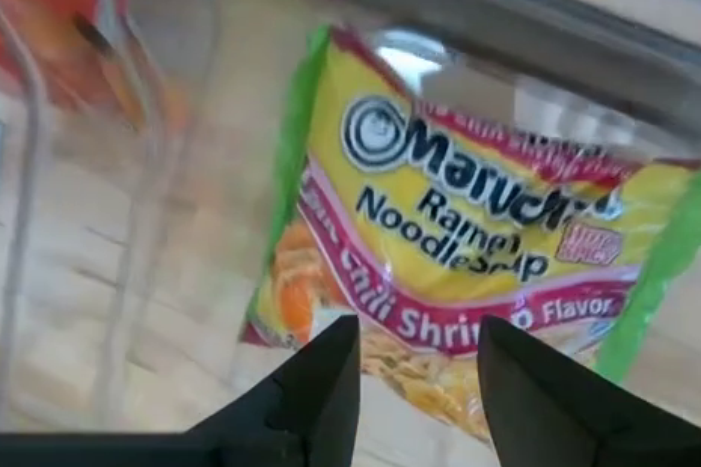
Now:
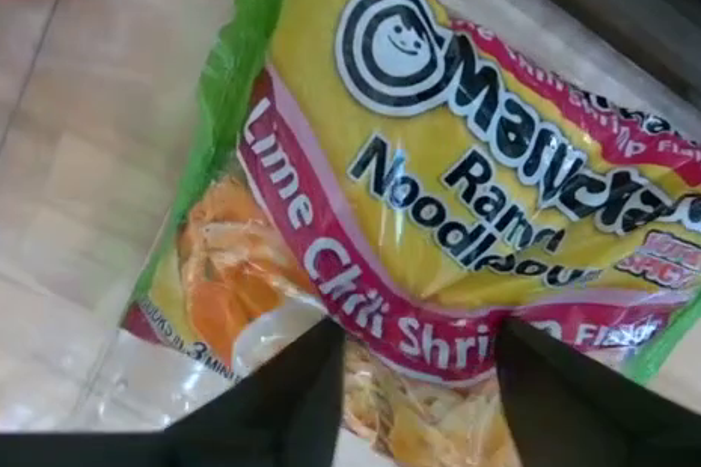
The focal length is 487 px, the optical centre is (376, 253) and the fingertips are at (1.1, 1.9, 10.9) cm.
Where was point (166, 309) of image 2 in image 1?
[265, 310]
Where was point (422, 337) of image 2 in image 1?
[421, 323]
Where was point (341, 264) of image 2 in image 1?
[359, 271]
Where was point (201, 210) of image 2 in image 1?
[281, 244]
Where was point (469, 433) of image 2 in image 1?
[460, 383]
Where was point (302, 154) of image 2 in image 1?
[327, 201]
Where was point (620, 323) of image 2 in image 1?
[572, 299]
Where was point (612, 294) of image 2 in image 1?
[561, 279]
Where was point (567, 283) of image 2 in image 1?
[529, 277]
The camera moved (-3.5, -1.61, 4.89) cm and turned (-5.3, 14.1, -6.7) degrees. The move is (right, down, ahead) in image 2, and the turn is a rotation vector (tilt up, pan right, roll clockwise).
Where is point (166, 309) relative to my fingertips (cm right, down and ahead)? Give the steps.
Match in image 1: (265, 310)
Lens distortion: small
Without the rotation = (265, 310) rotated by (5.3, -14.1, 6.7) degrees = (126, 246)
Disparity in y = 246 - 309 = -63 px
Pixels from centre = 246 - 253 = -7 px
Depth = (focal length * move down - pixels from centre * move ahead) / disparity = (487 * (-1.61) - (-7) * 4.89) / (-63) = (-784.07 - (-34.23)) / (-63) = -749.84 / (-63) = 11.9 cm
Right of the camera = (x - centre x) * depth / focal length = (166 - 376) * 11.9 / 487 = -5.1 cm
Down from the camera = (y - centre y) * depth / focal length = (309 - 253) * 11.9 / 487 = 1.4 cm
Offset = (right, down, depth) - fingertips = (-5.1, 1.4, 11.9) - (1.1, 1.9, 10.9) = (-6.2, -0.5, 1.0) cm
Between the fingers? no
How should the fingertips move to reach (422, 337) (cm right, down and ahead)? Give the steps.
Match in image 1: (421, 323)
Lens distortion: small
Without the rotation = (421, 323) rotated by (5.3, -14.1, 6.7) degrees = (295, 276)
Disparity in x = 295 - 422 = -127 px
Pixels from centre = 295 - 376 = -81 px
Depth = (focal length * move right - pixels from centre * move ahead) / disparity = (487 * (-3.5) - (-81) * 4.89) / (-127) = (-1704.5 - (-396.09)) / (-127) = -1308.41 / (-127) = 10.3 cm
Right of the camera = (x - centre x) * depth / focal length = (422 - 376) * 10.3 / 487 = 1.0 cm
Down from the camera = (y - centre y) * depth / focal length = (337 - 253) * 10.3 / 487 = 1.8 cm
Offset = (right, down, depth) - fingertips = (1.0, 1.8, 10.3) - (1.1, 1.9, 10.9) = (-0.1, -0.1, -0.6) cm
Between the fingers? yes
